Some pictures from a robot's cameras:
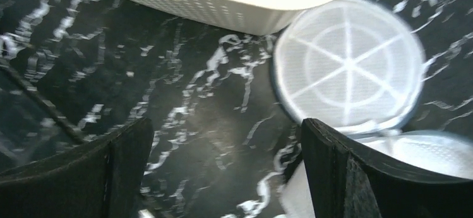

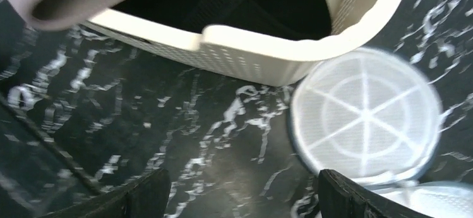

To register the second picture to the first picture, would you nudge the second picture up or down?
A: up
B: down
A

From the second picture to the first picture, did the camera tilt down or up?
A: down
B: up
A

